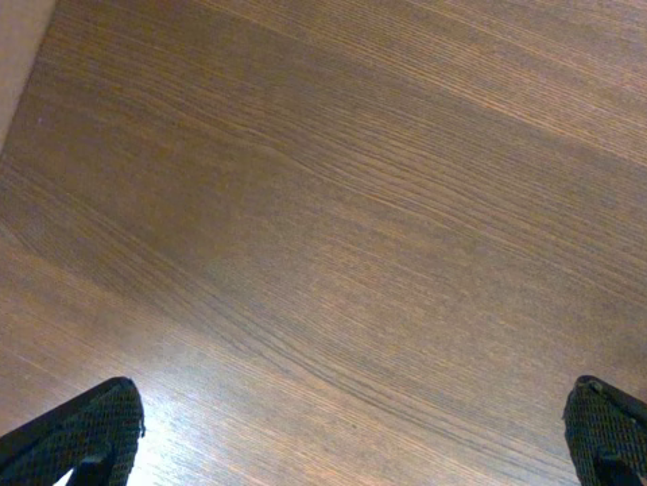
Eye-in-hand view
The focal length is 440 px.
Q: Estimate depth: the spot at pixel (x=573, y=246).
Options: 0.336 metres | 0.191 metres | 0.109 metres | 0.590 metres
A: 0.336 metres
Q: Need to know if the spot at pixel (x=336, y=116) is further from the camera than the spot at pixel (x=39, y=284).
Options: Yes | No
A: No
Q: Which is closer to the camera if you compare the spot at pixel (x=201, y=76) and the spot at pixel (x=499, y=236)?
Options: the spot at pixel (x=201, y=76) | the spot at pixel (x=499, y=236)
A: the spot at pixel (x=499, y=236)
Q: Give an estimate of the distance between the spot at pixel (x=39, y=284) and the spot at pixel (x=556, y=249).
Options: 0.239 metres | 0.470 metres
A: 0.470 metres
